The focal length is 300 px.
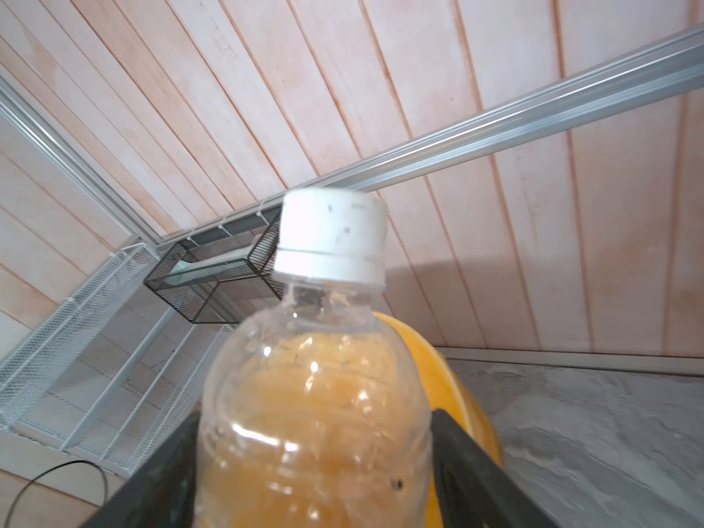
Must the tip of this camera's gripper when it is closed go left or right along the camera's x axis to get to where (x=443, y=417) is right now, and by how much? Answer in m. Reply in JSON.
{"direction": "right", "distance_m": 0.040}

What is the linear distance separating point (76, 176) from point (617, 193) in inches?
34.47

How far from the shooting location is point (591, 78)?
0.847 ft

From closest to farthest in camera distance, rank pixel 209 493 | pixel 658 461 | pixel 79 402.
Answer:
pixel 209 493 < pixel 658 461 < pixel 79 402

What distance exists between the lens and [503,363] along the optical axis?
0.525m

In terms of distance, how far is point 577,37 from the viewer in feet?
0.871

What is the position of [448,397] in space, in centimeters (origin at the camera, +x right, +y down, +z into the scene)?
(6.9, 9.2, 22.9)

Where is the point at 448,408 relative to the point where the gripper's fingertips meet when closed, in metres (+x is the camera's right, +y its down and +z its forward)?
(0.081, 0.049, 0.132)

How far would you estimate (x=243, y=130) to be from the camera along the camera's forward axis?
1.366 feet

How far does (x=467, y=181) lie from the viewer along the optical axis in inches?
14.96

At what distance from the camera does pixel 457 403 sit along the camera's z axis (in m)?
0.218

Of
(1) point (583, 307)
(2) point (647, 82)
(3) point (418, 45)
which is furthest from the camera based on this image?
(1) point (583, 307)

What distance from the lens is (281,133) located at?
0.405m

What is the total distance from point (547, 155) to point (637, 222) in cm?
12.3

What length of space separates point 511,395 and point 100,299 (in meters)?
0.741

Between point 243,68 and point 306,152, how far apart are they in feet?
0.405

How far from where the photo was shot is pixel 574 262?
1.357 feet

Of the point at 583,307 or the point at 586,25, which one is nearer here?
the point at 586,25

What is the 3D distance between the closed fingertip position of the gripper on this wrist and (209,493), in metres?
0.033

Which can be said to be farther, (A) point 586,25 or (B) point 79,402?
(B) point 79,402

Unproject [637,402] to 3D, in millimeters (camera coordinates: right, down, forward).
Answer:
(356, 163, 424)

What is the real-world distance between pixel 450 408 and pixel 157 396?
697 mm

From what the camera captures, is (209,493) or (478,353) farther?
(478,353)

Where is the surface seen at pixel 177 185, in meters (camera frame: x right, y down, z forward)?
(-0.342, -0.143, 0.536)

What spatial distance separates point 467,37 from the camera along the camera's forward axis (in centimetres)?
28.3

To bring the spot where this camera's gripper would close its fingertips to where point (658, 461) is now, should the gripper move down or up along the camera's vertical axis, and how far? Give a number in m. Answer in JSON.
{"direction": "down", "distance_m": 0.158}

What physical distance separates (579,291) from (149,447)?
82.4 centimetres
